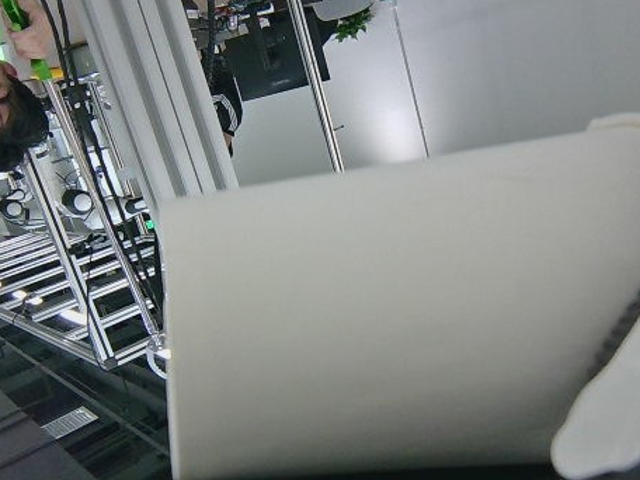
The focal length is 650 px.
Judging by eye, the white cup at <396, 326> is 0.112 m from the camera.
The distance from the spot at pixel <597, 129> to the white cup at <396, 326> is 0.052 m.
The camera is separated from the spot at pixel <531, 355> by 0.110 m.
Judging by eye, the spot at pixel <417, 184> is 0.118 m from the camera.
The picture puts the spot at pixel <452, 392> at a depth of 0.112 m.
